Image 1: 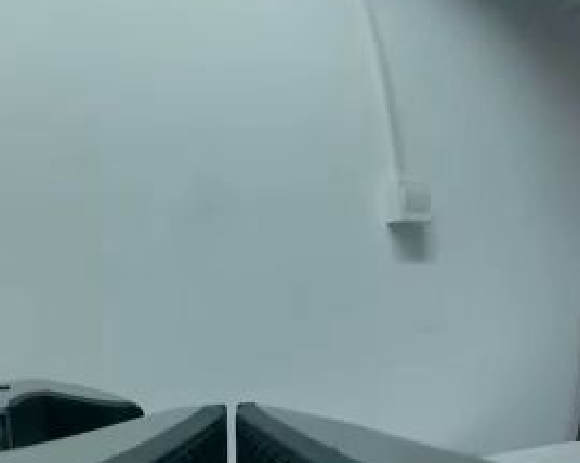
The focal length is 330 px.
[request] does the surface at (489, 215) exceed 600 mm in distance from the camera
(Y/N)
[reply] Y
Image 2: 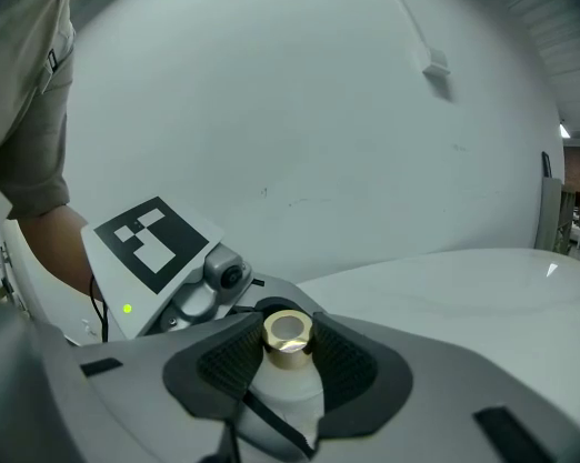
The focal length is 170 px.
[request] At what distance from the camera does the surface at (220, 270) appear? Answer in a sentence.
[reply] The camera sees the surface at (220, 270) at a depth of 112 mm.
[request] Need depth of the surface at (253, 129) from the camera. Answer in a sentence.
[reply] The distance from the camera to the surface at (253, 129) is 337 mm.
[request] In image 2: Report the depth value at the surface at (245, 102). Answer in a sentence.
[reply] The distance between the lens and the surface at (245, 102) is 320 mm.
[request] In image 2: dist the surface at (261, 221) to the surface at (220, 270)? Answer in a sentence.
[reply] In the real scene, the surface at (261, 221) and the surface at (220, 270) are separated by 285 mm, point to point.
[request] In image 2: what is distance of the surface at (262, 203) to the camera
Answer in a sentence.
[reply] Along the camera's viewing axis, the surface at (262, 203) is 381 mm out.
